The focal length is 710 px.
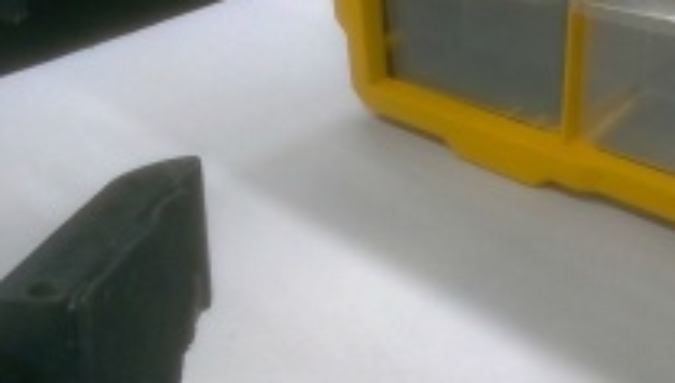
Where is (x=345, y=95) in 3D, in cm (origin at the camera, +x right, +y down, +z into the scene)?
(0.6, -6.0, 44.0)

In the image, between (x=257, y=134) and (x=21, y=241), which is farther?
(x=257, y=134)

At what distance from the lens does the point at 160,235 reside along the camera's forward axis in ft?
0.26

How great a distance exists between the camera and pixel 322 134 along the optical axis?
402 mm

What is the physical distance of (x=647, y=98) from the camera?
0.940 feet

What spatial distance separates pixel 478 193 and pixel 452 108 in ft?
0.17

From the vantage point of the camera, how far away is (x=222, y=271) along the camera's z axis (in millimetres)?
312

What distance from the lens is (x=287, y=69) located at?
0.48 metres

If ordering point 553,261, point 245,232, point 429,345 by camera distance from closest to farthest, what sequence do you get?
point 429,345, point 553,261, point 245,232

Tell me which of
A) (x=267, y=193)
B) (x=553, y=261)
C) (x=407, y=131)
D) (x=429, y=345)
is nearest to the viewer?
(x=429, y=345)

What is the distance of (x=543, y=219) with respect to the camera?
0.32 meters

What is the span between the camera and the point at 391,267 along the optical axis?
30.0 cm

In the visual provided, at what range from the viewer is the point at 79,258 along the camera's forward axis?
72mm

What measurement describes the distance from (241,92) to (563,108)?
22.1cm

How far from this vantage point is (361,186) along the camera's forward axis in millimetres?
354

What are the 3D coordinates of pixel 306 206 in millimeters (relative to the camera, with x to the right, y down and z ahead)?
(-14, 7, 345)

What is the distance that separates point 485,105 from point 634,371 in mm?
159

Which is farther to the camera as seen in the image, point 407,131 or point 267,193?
point 407,131

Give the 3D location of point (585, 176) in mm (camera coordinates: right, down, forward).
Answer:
(112, -7, 310)

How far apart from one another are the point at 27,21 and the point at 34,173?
196 mm

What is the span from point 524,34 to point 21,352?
29.1 centimetres

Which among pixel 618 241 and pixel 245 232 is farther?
pixel 245 232

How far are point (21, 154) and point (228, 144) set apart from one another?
12.2 centimetres
